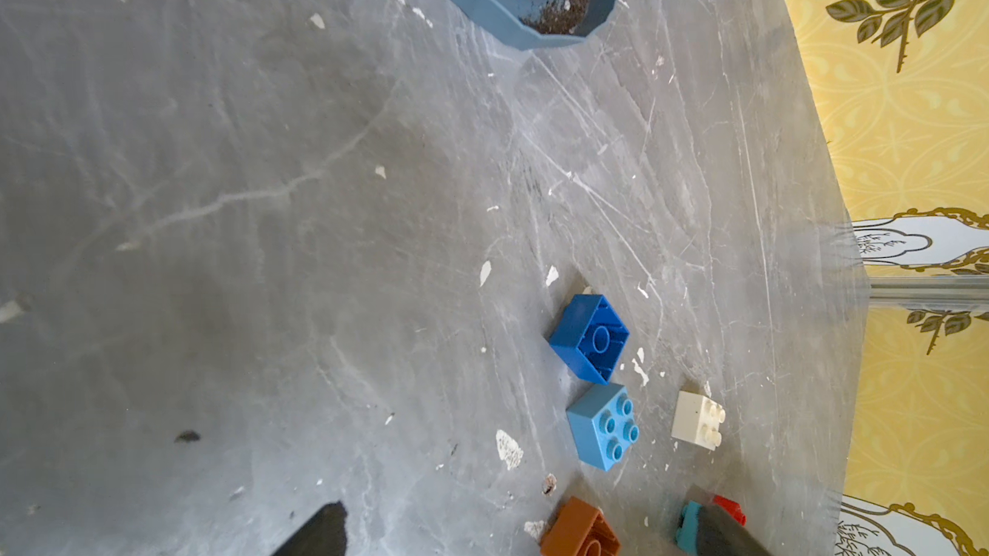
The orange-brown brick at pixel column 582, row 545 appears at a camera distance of 20.3 cm.
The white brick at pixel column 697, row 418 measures 3.4 cm across.
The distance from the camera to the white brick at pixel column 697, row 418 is 28.3 cm.
